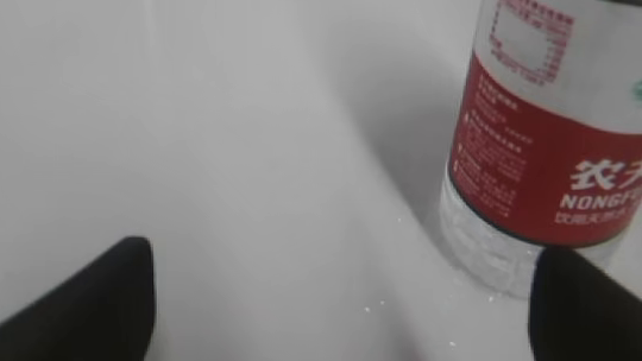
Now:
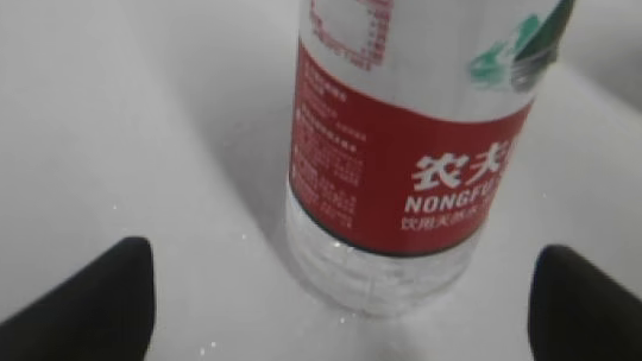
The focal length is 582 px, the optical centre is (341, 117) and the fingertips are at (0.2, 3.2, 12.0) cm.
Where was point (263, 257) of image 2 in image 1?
[416, 237]
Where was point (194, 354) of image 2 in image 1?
[360, 310]
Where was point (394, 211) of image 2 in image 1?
[549, 206]
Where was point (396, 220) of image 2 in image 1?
[551, 213]
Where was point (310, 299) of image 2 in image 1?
[460, 277]
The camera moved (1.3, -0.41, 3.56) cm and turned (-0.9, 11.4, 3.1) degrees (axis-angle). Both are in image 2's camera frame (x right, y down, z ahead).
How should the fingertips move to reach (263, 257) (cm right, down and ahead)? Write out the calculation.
Same point in image 1: (416, 237)
Lens distortion: small
Without the rotation = (416, 237) rotated by (0.9, -11.4, -3.1) degrees = (306, 226)
Disparity in x = 306 - 263 = 43 px
Pixels from centre = 306 - 341 = -35 px
Depth = (focal length × move right - pixels from centre × move ahead) / disparity = (582 × 1.3 - (-35) × 3.56) / 43 = (756.6 - (-124.6)) / 43 = 881.2 / 43 = 20.5 cm
Right of the camera = (x - centre x) × depth / focal length = (263 - 341) × 20.5 / 582 = -2.7 cm
Down from the camera = (y - centre y) × depth / focal length = (257 - 117) × 20.5 / 582 = 4.9 cm
Offset = (right, down, depth) - fingertips = (-2.7, 4.9, 20.5) - (0.2, 3.2, 12.0) = (-2.9, 1.7, 8.5) cm
Between the fingers? no
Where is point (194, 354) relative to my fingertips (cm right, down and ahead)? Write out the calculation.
Same point in image 1: (360, 310)
Lens distortion: small
Without the rotation = (360, 310) rotated by (0.9, -11.4, -3.1) degrees = (254, 304)
Disparity in x = 254 - 194 = 60 px
Pixels from centre = 254 - 341 = -87 px
Depth = (focal length × move right - pixels from centre × move ahead) / disparity = (582 × 1.3 - (-87) × 3.56) / 60 = (756.6 - (-309.72)) / 60 = 1066.32 / 60 = 17.8 cm
Right of the camera = (x - centre x) × depth / focal length = (194 - 341) × 17.8 / 582 = -4.5 cm
Down from the camera = (y - centre y) × depth / focal length = (354 - 117) × 17.8 / 582 = 7.2 cm
Offset = (right, down, depth) - fingertips = (-4.5, 7.2, 17.8) - (0.2, 3.2, 12.0) = (-4.7, 4.0, 5.8) cm
Between the fingers? no
